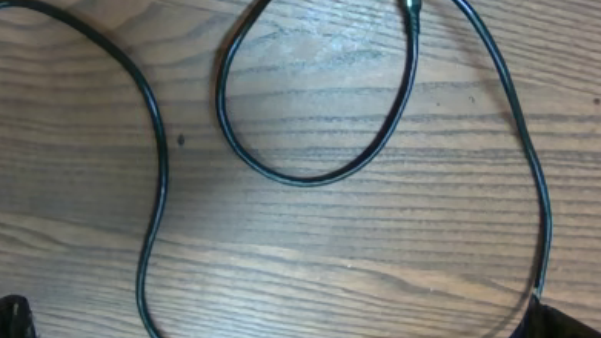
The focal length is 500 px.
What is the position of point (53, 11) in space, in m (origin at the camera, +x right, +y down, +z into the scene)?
(-0.120, -0.077, 0.236)

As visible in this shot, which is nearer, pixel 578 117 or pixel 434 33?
pixel 434 33

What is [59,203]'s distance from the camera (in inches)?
10.28

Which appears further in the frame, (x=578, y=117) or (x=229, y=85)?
(x=578, y=117)

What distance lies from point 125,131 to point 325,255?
13.1cm

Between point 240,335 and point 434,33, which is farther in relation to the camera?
point 240,335

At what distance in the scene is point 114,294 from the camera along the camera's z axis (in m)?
0.278

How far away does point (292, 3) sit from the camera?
25.3cm

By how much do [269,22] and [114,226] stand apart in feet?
0.450

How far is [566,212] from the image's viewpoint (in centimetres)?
30.9

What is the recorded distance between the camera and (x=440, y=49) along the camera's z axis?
0.890ft

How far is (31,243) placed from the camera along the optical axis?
264 mm

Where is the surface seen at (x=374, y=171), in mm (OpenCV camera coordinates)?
(41, 1, 283)

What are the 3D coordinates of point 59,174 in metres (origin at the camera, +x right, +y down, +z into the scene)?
(-0.126, 0.003, 0.257)

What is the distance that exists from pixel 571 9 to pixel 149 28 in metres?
0.229

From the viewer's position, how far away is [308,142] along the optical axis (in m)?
0.273

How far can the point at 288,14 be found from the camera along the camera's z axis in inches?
10.02

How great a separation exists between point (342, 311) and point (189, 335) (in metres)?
0.091

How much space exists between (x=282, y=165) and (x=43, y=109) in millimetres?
126

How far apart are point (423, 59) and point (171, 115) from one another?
139 mm

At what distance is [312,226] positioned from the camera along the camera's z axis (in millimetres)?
286
